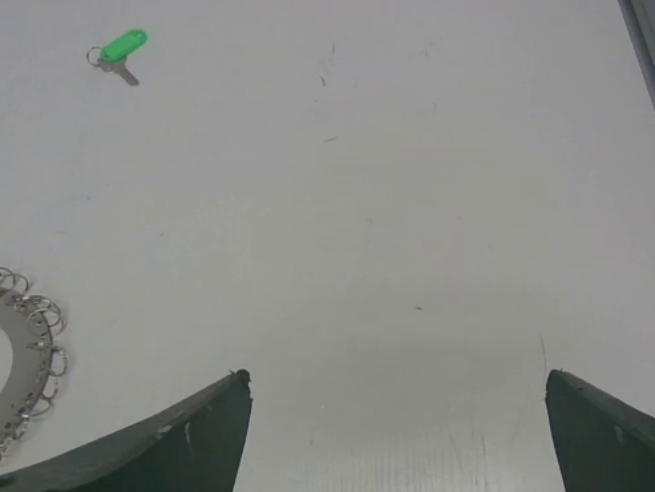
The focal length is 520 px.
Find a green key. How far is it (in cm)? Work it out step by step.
Location: (132, 40)
Opposite edges: (101, 60), (145, 33)
Apparent span = √((145 − 101)² + (60 − 33)²) = 52 px
Actual span ≈ 4.8 cm
Distance from the camera = focal length × actual span ÷ apparent span = 520 × 4.8 ÷ 52 = 48.0 cm
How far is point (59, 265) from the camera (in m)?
0.394
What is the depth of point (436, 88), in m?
0.455
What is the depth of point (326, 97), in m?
0.453
